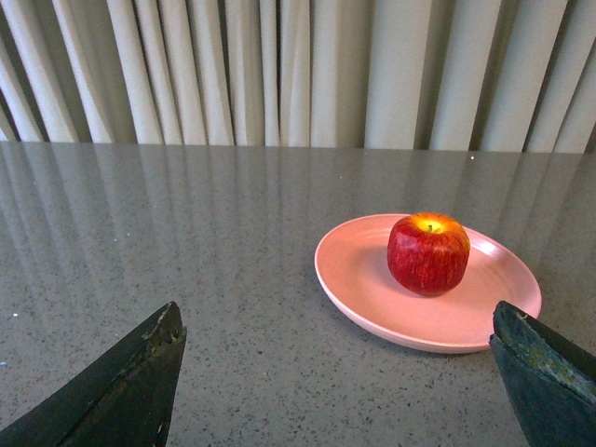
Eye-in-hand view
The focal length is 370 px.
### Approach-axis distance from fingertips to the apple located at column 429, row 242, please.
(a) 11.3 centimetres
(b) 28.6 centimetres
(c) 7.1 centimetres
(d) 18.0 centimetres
d

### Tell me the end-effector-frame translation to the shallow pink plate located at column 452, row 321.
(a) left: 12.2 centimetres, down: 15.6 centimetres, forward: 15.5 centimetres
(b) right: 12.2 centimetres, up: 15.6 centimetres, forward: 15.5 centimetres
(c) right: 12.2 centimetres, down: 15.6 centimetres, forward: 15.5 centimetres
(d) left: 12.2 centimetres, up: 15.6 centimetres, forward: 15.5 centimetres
c

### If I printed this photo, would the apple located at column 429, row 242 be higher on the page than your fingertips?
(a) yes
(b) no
a

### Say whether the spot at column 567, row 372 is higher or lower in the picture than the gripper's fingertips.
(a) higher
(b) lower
b

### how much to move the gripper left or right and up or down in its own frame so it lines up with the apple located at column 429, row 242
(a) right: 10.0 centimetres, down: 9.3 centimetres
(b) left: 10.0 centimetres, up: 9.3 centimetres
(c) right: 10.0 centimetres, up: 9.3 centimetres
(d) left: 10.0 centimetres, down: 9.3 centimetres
a

